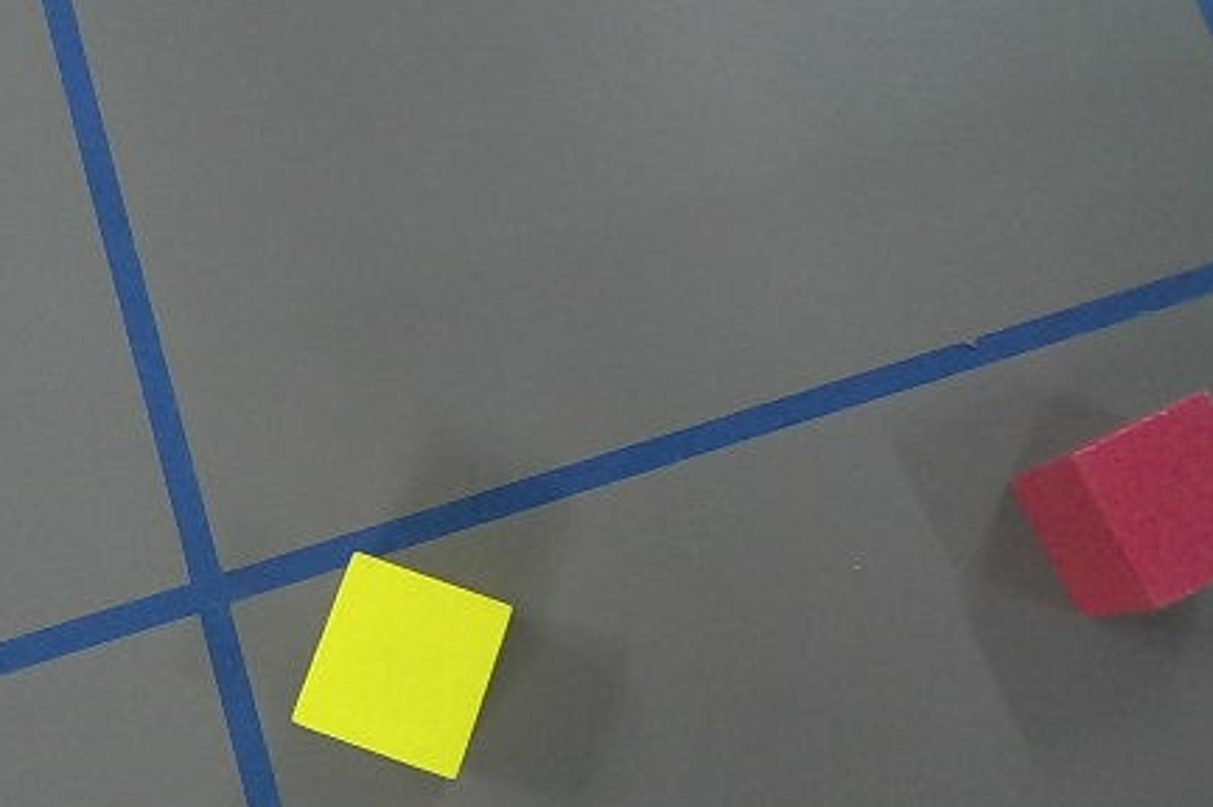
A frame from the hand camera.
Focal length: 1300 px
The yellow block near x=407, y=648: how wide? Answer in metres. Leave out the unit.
0.050
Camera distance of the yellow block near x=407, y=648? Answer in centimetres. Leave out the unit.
37.9
